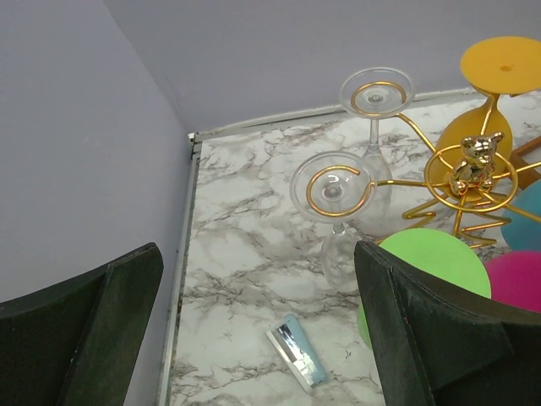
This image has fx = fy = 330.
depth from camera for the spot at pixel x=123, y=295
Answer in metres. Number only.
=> 0.110
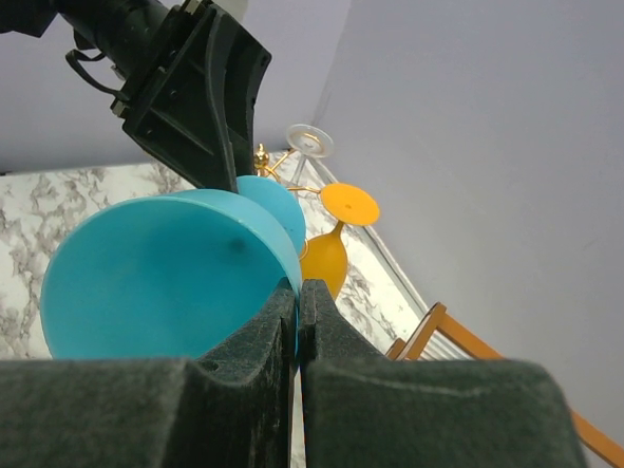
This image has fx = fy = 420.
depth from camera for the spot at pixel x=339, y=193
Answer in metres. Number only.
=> 0.507
